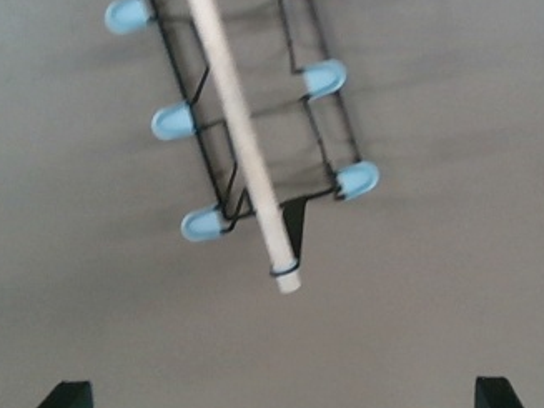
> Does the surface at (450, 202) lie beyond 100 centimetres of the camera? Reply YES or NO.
NO
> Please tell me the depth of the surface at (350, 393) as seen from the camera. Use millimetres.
About 630 millimetres.
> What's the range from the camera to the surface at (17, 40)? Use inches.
I'd estimate 21.8 inches.
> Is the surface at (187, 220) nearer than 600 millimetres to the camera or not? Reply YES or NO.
YES
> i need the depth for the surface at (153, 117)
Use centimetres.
The depth is 56.5 centimetres.
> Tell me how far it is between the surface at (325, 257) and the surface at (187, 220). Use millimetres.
190 millimetres or so.
